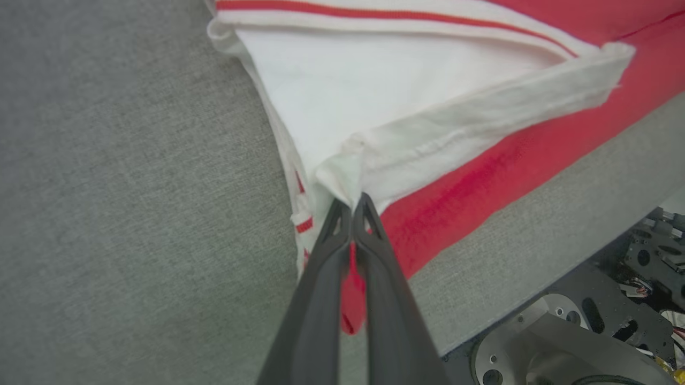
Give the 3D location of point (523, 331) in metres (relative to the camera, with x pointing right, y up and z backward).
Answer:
(0.232, -0.192, -0.325)

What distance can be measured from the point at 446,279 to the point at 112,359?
0.518 ft

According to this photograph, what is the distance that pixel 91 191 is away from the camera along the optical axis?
0.346 ft

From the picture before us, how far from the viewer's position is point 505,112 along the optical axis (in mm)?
108

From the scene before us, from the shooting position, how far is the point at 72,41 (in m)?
0.11

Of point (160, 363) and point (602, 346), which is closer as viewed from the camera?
point (160, 363)

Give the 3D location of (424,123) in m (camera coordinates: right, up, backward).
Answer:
(0.033, 0.024, -0.105)

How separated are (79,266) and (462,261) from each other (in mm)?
174

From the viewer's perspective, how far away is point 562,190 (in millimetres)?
139

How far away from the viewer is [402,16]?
113 millimetres

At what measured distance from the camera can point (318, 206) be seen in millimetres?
106

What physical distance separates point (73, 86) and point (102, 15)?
33 millimetres

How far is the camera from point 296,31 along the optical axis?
4.33 inches

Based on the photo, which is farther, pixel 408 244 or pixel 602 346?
pixel 602 346

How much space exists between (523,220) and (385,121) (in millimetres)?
91

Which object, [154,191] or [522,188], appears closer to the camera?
[154,191]

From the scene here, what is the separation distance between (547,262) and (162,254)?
19.2cm

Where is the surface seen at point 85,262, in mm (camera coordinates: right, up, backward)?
(-109, -34, -105)

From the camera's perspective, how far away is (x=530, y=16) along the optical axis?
0.13 meters

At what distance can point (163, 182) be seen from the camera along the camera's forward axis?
0.11 m

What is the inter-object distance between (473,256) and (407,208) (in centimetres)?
4.6
